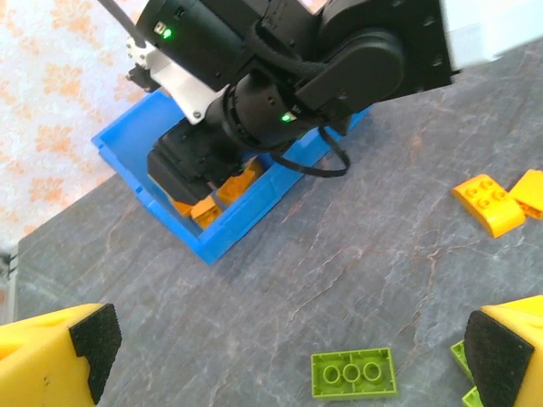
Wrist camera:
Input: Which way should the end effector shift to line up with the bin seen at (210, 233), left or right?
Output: Left.
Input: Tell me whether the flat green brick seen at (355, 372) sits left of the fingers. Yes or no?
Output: no
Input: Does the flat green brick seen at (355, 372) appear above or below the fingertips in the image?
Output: The flat green brick seen at (355, 372) appears below the fingertips in the image.
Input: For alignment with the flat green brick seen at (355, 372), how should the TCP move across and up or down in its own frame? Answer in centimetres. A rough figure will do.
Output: It's 5 centimetres to the right and 18 centimetres down.
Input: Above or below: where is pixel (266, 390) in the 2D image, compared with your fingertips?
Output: Pixel (266, 390) appears below the fingertips in the 2D image.
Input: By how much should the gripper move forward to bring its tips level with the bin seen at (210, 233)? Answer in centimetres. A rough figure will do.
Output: 25 centimetres more.
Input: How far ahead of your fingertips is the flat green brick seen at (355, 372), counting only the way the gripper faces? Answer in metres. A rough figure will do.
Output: 0.12 metres along the approach axis.
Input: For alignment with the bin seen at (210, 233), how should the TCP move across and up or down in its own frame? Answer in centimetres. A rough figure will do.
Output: The in-plane displacement from the gripper axis to the bin seen at (210, 233) amounts to 9 centimetres to the left and 13 centimetres down.
